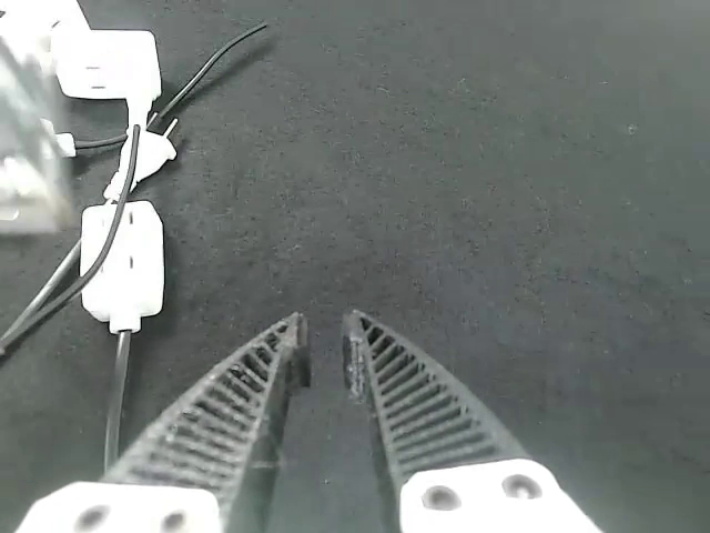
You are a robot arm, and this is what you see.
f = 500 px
pixel (109,59) to the loose two-prong plug at (159,143) dist (millimeters): 53
the black lead at (112,228) to the black table at (499,167) dist (millimeters): 194
pixel (414,242) to pixel (38,78) dist (millimeters): 215
pixel (418,451) to pixel (195,451) dist (millimeters): 38
pixel (505,253) to pixel (631,499) dist (millimeters): 115
camera-nearest of the black table at (499,167) and the black lead at (112,228): black lead
